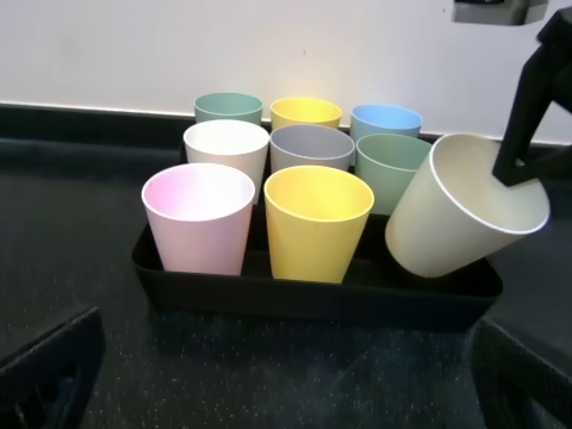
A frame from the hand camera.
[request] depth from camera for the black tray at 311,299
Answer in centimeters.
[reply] Around 27.5 cm.
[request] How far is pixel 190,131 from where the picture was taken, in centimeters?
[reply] That's 35.0 cm.
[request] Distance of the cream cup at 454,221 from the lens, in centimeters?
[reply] About 24.2 cm from the camera.
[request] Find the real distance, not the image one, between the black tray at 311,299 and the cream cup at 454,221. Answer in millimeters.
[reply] ~108 mm
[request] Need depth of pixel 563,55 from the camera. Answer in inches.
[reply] Roughly 7.3 in.
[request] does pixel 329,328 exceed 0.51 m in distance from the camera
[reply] no
